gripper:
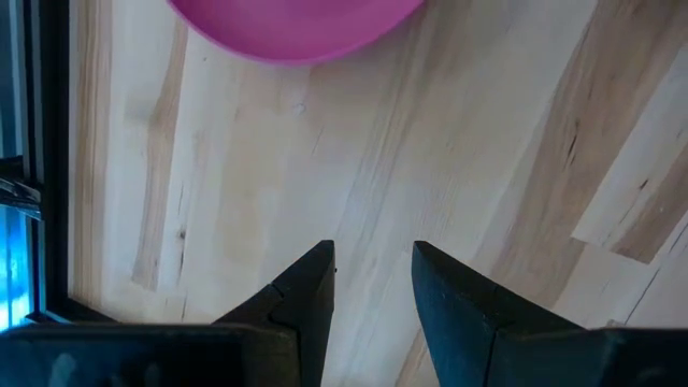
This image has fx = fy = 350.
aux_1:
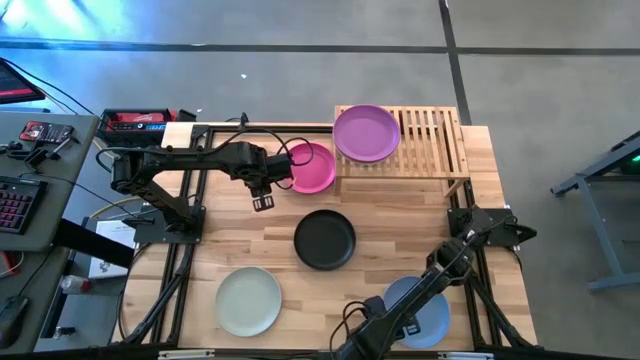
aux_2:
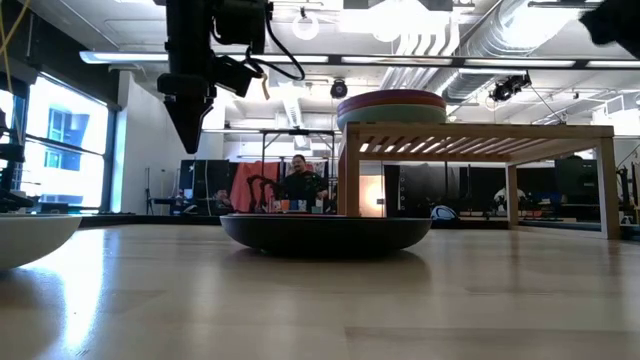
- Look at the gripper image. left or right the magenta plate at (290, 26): Left
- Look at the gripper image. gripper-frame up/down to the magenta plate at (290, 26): 3 inches up
